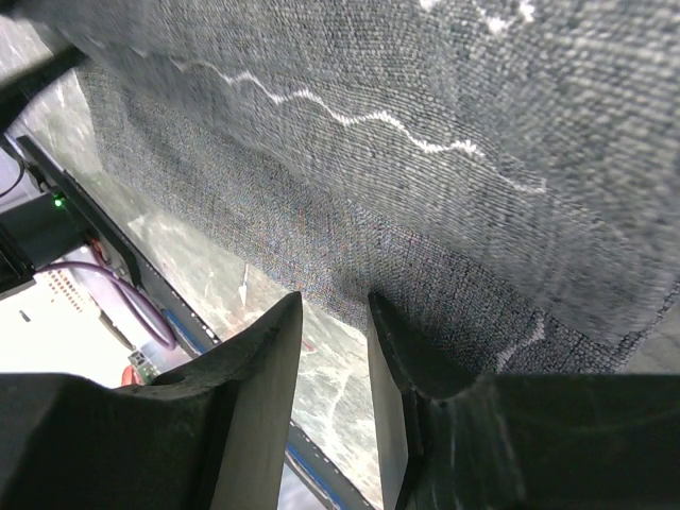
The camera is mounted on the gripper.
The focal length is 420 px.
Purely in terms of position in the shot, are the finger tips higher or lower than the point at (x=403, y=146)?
lower
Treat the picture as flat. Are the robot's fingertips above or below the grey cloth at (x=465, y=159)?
below
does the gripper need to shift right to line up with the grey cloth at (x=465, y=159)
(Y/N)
Y
